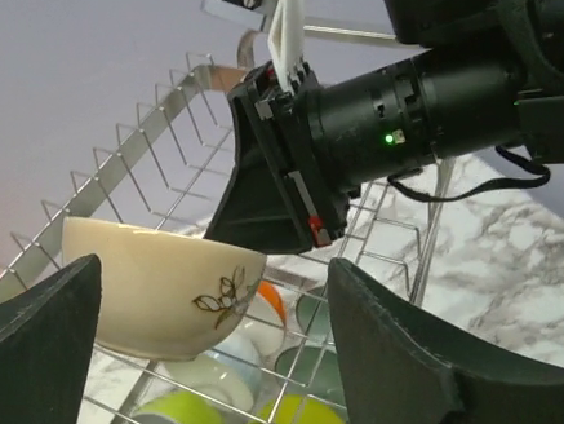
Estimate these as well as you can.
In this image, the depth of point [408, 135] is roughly 253 millimeters.
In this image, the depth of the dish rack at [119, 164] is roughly 397 millimeters.
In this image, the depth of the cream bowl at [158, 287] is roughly 240 millimeters.
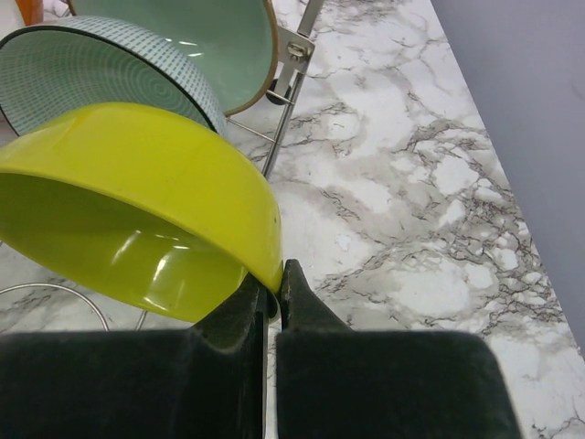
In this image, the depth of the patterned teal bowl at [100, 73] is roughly 191 millimeters.
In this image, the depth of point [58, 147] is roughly 88 millimeters.
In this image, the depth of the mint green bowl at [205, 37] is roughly 223 millimeters.
